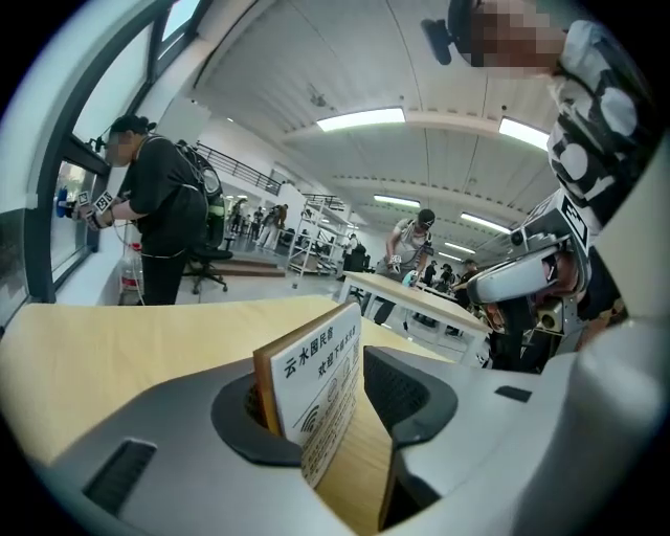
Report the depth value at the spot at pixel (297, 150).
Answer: 9.5 ft
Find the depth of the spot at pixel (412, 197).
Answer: 11.3 ft
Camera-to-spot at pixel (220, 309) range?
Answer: 0.7 ft
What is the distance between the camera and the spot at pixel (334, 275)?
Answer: 16.6 ft
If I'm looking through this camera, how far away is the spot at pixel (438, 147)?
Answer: 5.7 ft
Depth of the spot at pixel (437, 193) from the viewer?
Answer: 9.3 ft
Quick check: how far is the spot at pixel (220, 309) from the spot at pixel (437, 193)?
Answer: 12.9 ft
